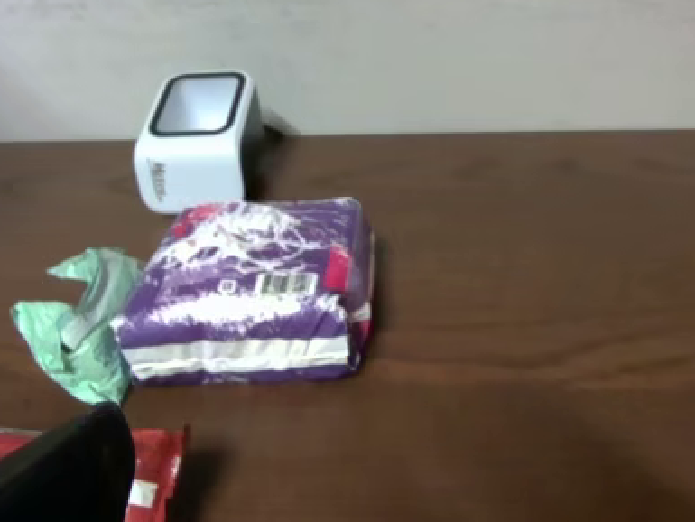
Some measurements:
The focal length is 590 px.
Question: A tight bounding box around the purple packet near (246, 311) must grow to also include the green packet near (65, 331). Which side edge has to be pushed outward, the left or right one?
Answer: Left.

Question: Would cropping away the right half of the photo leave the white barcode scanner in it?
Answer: Yes.

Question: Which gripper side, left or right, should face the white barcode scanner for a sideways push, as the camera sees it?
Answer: Left.

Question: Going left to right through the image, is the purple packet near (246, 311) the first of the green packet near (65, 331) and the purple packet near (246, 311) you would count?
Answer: No.

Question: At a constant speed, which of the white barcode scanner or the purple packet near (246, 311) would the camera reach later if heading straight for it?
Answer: The white barcode scanner.

